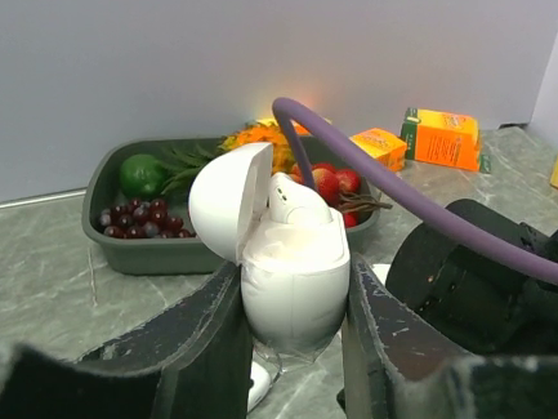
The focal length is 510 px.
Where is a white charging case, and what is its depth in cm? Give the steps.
Position in the image: (294, 264)
Opposite edges: (228, 154), (333, 337)
Size in pixels = sqrt((333 - 228)**2 + (337 - 154)**2) = 211 px
Real size ~ 4.9 cm
Depth = focal length * real size / size in pixels = 510 * 4.9 / 211 = 11.8 cm
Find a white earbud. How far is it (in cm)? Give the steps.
Position in the image: (294, 204)
Opposite edges: (270, 197), (324, 201)
Size in pixels = sqrt((324 - 270)**2 + (201 - 197)**2) = 54 px
Real size ~ 1.5 cm
Depth = focal length * real size / size in pixels = 510 * 1.5 / 54 = 14.2 cm
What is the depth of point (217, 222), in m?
0.109
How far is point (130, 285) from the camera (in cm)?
56.7
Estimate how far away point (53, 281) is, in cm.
56.4
